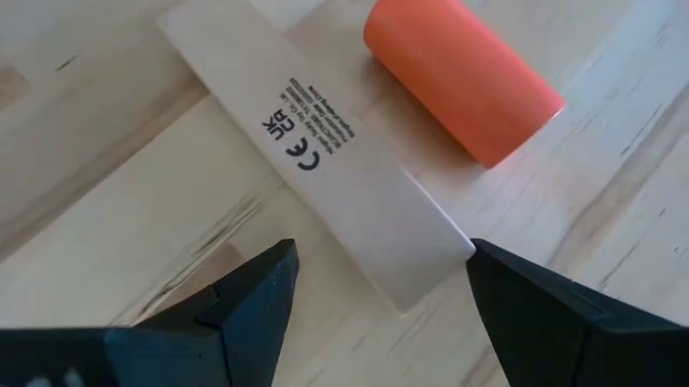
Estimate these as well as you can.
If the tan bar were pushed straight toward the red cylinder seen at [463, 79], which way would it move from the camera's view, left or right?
right
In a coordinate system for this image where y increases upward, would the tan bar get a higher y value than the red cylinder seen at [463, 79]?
no
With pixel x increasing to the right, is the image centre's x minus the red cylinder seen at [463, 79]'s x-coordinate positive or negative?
negative
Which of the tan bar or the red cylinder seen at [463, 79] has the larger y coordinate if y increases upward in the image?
the red cylinder
